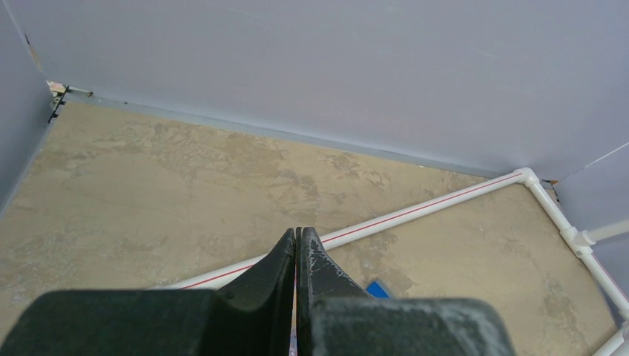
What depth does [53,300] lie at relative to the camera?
3.2 cm

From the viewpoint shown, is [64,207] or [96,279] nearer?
[96,279]

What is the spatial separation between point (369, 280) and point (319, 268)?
1.549 ft

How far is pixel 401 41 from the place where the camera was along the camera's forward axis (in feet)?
1.57

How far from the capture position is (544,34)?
1.547ft

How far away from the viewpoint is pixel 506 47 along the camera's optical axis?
491 mm

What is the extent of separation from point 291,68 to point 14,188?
430 millimetres

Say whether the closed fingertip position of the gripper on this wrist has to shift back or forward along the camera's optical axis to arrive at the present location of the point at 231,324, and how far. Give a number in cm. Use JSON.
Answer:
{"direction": "back", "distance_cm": 10.9}

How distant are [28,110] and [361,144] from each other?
1.894 feet

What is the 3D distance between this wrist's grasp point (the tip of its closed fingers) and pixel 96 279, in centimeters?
40.1

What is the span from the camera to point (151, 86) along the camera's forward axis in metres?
0.55

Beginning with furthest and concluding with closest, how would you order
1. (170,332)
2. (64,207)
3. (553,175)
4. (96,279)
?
(553,175) → (64,207) → (96,279) → (170,332)

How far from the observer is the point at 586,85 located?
22.20 inches

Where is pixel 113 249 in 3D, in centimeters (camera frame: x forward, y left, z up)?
(43.6, 28.3, -9.4)

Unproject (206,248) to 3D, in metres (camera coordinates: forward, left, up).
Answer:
(0.476, 0.169, -0.100)

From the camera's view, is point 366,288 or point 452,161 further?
point 452,161

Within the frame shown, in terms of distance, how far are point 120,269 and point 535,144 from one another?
83.5cm

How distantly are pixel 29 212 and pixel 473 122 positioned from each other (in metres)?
0.76

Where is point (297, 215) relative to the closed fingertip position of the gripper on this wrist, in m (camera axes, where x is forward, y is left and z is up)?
(0.406, 0.031, -0.034)

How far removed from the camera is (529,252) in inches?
27.10

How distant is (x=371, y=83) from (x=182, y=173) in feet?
1.16

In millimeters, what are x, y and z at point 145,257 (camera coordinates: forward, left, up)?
(444, 244, -107)

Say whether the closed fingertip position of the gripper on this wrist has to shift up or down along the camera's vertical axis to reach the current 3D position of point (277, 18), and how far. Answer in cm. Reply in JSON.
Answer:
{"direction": "up", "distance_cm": 25.2}

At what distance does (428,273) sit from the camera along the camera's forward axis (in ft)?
1.90

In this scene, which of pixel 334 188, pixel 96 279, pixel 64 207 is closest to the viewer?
pixel 96 279

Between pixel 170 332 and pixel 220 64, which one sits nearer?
pixel 170 332

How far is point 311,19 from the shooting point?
44.5cm
